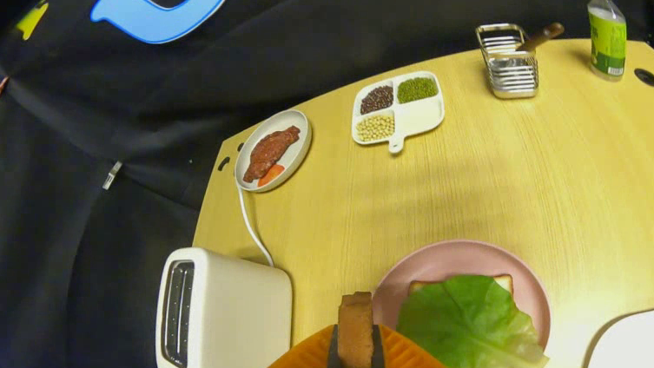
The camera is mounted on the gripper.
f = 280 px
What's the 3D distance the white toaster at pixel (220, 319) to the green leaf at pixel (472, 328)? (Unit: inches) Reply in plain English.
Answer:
Around 10.0 inches.
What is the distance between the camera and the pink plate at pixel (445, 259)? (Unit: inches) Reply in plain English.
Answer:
It's about 10.7 inches away.
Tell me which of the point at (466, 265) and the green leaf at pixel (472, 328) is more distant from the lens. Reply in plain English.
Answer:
Looks like the point at (466, 265).
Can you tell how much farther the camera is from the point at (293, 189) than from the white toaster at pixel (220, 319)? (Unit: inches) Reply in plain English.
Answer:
10.0 inches.
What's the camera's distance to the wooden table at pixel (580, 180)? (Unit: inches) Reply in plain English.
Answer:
The depth is 9.2 inches.
